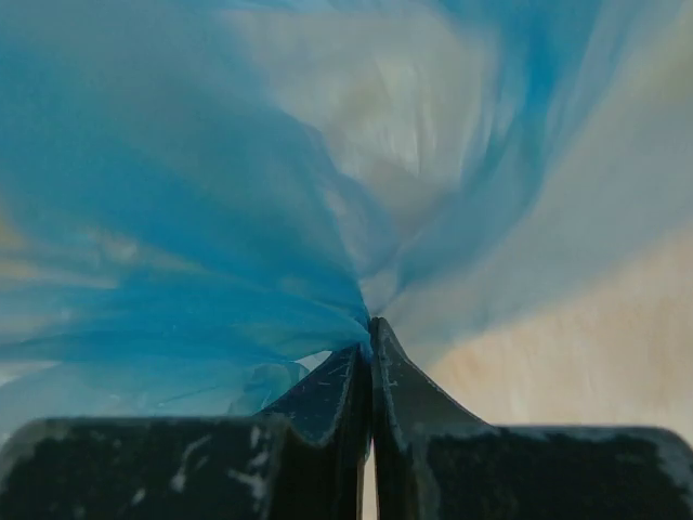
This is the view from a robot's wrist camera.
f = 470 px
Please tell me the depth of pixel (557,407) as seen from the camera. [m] roughly 0.334m
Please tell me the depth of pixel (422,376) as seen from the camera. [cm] roughly 9.6cm
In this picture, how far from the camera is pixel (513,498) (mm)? roughly 29mm
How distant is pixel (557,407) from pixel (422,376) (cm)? roughly 28.9cm
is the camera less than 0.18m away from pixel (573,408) no
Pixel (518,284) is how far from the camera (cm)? roughly 36.9cm
